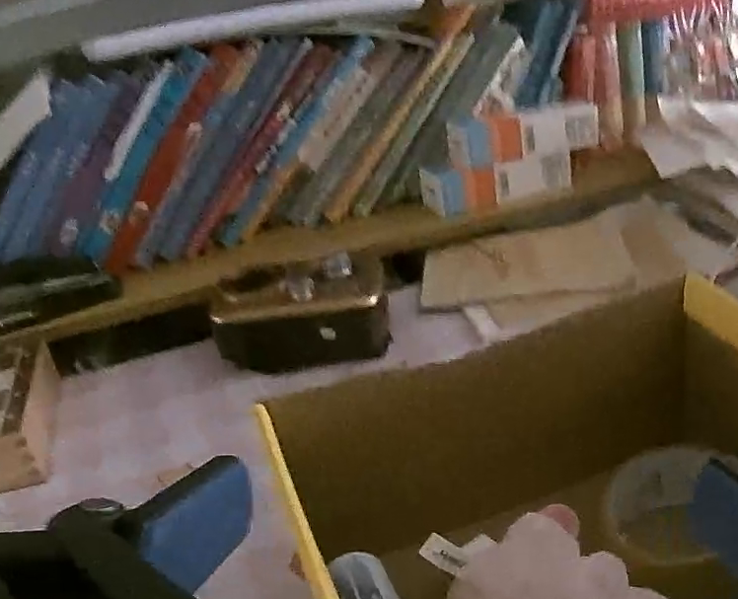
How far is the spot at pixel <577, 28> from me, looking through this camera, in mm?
722 mm
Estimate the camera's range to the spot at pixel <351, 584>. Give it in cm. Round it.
33 cm
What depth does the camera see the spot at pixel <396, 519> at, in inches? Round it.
15 in
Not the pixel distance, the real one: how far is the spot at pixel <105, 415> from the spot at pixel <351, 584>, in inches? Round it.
12 in
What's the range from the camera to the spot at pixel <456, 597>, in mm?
271 mm
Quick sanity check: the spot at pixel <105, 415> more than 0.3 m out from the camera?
yep
